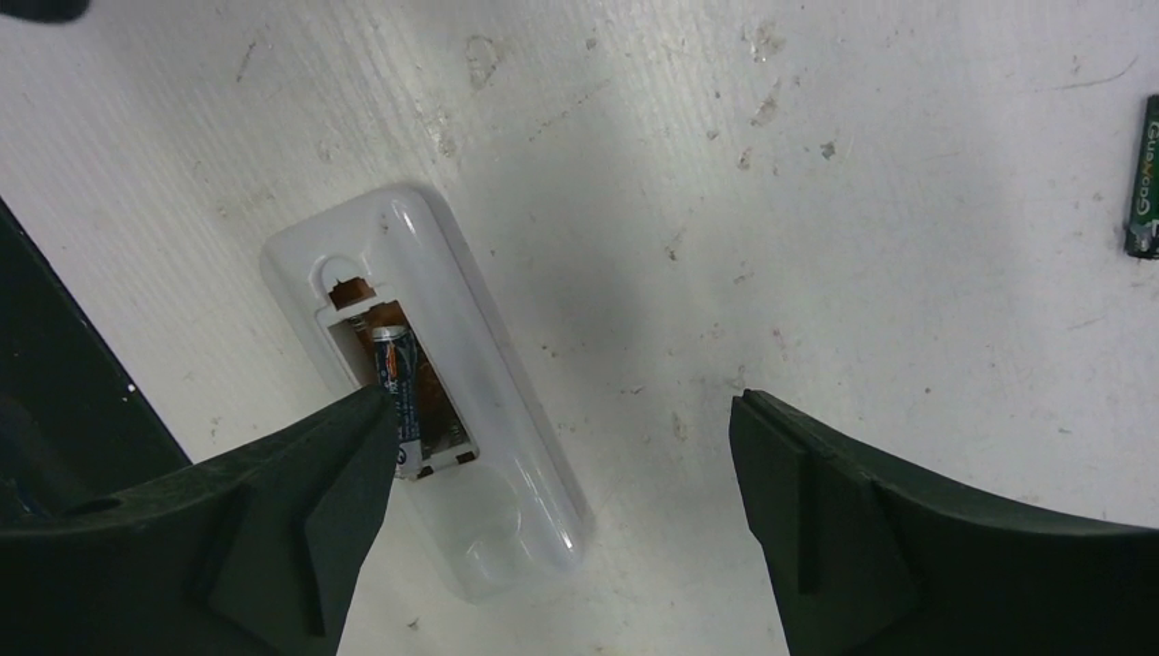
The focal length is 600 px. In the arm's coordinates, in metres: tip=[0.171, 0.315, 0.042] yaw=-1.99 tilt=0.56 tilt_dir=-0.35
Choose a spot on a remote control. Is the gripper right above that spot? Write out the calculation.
Remote control: at (499, 391)
Going straight down, the gripper lands at: (569, 352)
Error right in the image ≈ -0.019 m
Error up in the image ≈ -0.005 m
Image right, in the arm's axes = (cos(yaw), sin(yaw)) = (cos(-1.99), sin(-1.99)) = (-0.407, -0.913)
Image up, in the arm's axes = (-sin(yaw), cos(yaw)) = (0.913, -0.407)
Move = error right × image right + error up × image up = -0.019 × (-0.407, -0.913) + (-0.005) × (0.913, -0.407) = (0.003, 0.019) m
New position = tip + move = (0.171, 0.315) + (0.003, 0.019) = (0.174, 0.334) m
Length of the move = √(0.003² + 0.019²) = 0.019 m
Lined up (within 0.02 m)? 0.019 < 0.02, so yes
